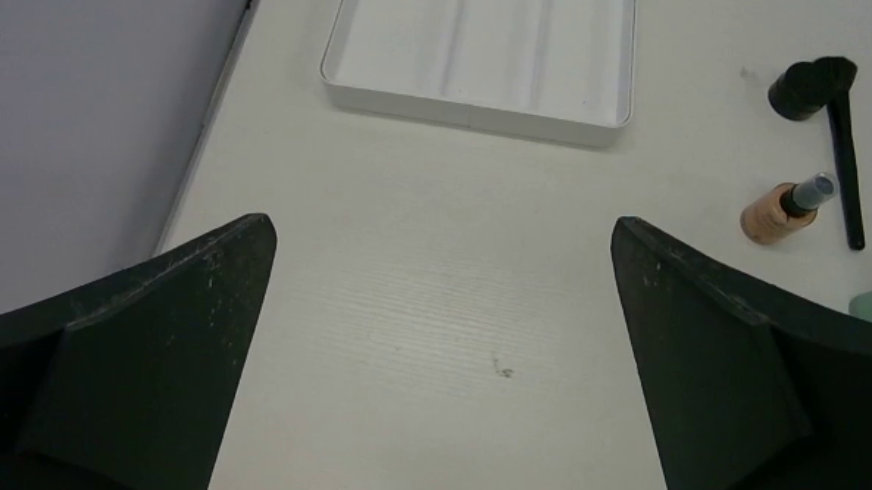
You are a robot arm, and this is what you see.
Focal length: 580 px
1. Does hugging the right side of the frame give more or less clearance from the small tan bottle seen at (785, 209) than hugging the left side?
less
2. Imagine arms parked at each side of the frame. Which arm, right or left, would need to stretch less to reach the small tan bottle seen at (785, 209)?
right
